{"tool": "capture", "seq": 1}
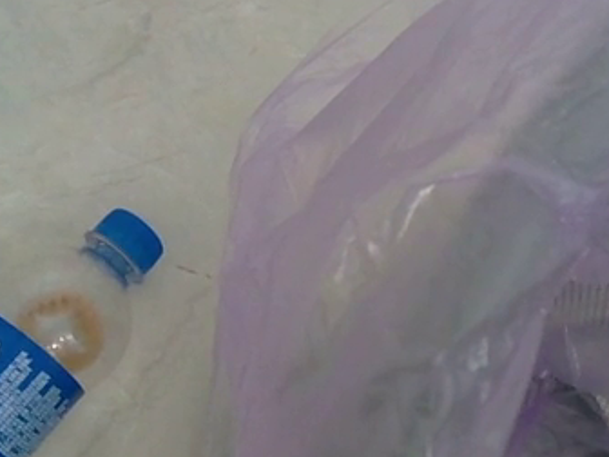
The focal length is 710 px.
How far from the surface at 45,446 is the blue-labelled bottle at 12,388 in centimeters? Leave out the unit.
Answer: 5.9
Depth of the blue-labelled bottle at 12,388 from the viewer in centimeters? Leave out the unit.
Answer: 25.3
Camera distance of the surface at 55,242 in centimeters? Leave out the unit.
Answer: 32.9
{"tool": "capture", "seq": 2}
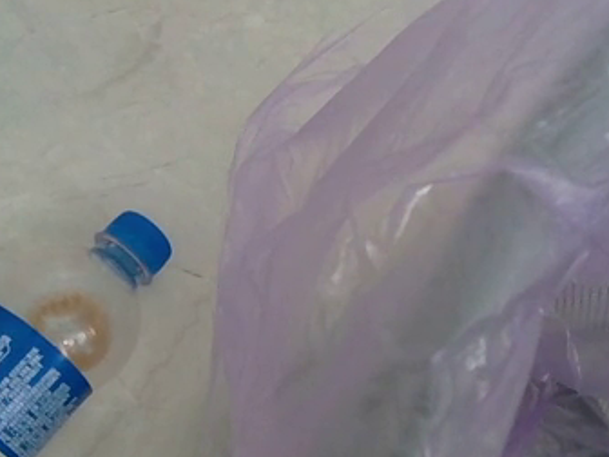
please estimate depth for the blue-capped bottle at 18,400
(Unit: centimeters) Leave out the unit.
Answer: 25.3
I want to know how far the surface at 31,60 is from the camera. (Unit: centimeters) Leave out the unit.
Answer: 35.8
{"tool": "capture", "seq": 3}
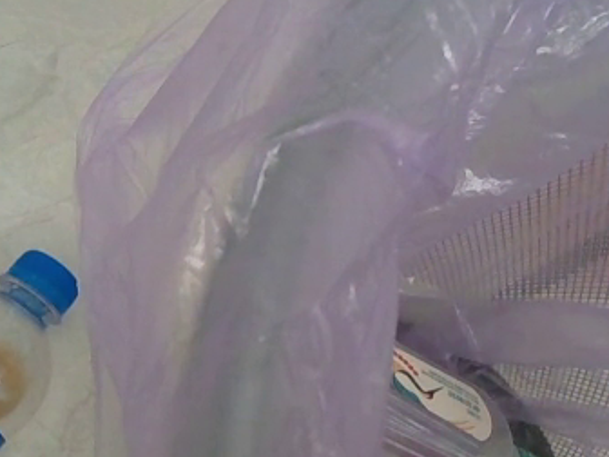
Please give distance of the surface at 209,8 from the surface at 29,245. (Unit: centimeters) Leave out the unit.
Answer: 17.5
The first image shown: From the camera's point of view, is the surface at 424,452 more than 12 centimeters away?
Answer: no
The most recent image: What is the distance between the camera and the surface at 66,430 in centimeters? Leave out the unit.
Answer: 30.8
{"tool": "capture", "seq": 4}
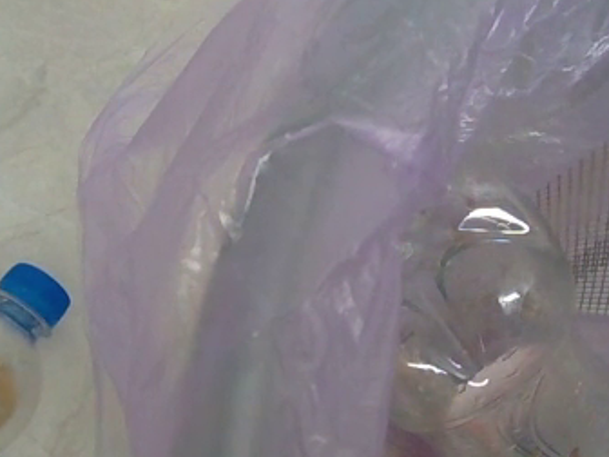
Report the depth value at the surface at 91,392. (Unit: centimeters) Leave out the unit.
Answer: 32.0
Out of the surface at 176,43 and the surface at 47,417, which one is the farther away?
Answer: surface at 176,43
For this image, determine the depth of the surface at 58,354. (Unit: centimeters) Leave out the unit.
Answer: 32.1
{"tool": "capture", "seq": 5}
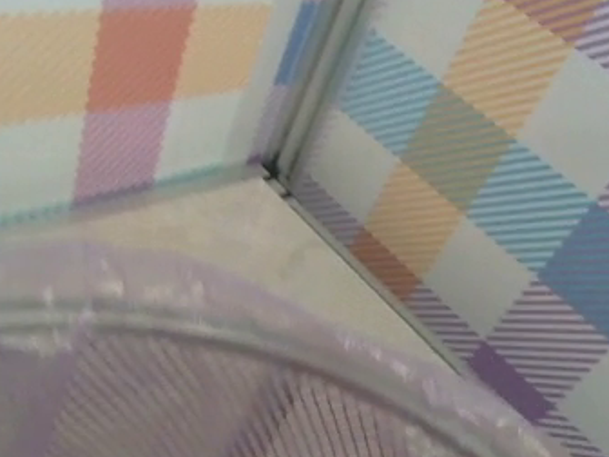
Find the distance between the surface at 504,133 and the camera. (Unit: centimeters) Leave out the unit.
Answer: 63.1
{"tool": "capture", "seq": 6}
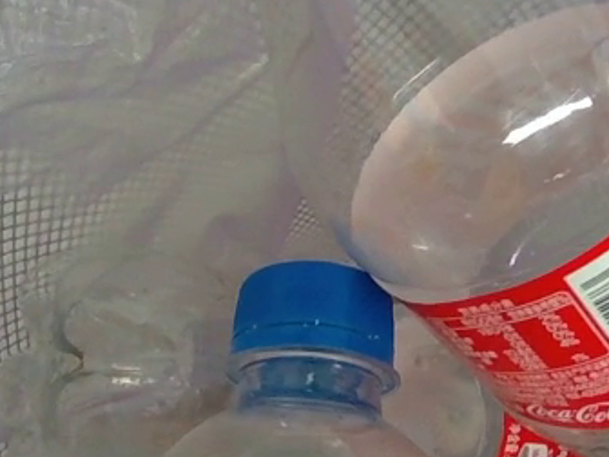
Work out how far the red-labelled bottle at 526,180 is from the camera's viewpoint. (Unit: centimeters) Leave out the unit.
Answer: 10.3
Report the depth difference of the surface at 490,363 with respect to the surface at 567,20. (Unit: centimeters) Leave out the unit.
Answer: 2.4
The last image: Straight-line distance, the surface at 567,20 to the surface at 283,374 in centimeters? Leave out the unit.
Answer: 6.9
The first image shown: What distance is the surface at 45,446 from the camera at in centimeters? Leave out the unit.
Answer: 29.9
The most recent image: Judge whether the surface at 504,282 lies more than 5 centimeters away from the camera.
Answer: yes
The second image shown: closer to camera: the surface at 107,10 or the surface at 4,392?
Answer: surface at 4,392
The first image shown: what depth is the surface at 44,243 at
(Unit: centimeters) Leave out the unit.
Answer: 32.7
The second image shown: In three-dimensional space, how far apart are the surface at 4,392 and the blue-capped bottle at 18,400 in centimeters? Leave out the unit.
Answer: 0.6
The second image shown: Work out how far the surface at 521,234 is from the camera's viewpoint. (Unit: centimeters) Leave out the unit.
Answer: 6.4
